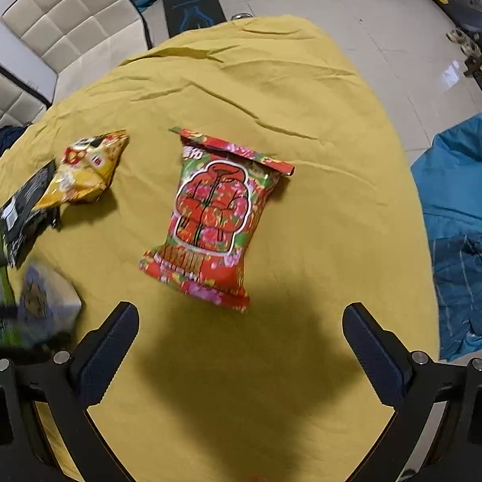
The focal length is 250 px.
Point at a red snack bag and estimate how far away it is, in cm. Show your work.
Pixel: (217, 218)
Opposite edges: (184, 293), (235, 144)
Size in the image = sqrt((235 - 184)**2 + (293 - 144)**2) = 157 px
True size ~ 10.0 cm
Distance = focal length * true size / size in the image = 250 * 10.0 / 157 = 15.9 cm
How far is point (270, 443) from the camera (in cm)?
15.6
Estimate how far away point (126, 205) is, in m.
0.183
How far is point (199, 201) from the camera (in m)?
0.148
